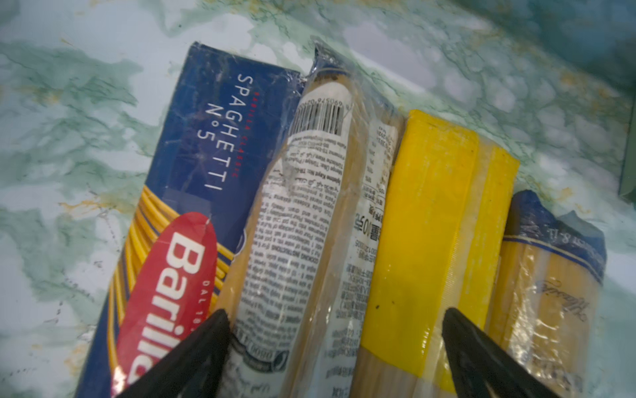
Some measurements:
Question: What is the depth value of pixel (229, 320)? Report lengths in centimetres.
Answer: 9.2

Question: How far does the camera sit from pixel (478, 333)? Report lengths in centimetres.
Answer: 8.0

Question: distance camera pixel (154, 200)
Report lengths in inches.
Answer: 4.4

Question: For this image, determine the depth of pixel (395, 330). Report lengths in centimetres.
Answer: 11.4

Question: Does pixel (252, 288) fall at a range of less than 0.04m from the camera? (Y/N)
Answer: N.

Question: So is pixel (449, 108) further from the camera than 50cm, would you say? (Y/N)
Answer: N.

